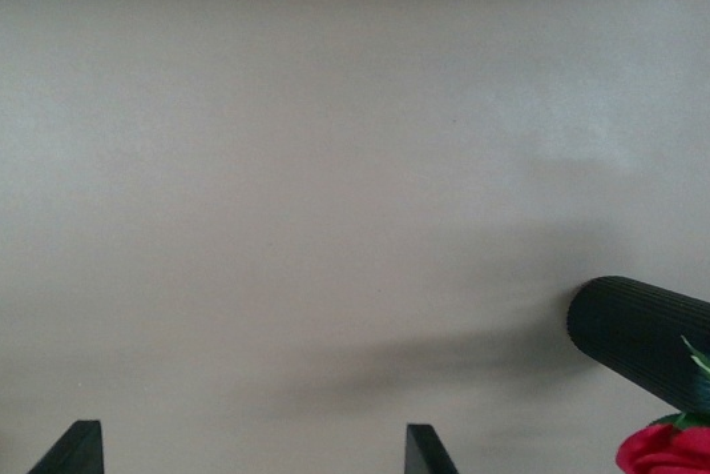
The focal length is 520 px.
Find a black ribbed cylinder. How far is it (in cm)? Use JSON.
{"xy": [642, 340], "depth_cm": 44.9}
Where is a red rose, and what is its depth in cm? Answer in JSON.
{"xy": [672, 465], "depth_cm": 23.8}
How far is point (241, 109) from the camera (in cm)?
55.0
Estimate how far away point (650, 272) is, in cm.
56.9
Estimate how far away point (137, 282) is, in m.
0.574
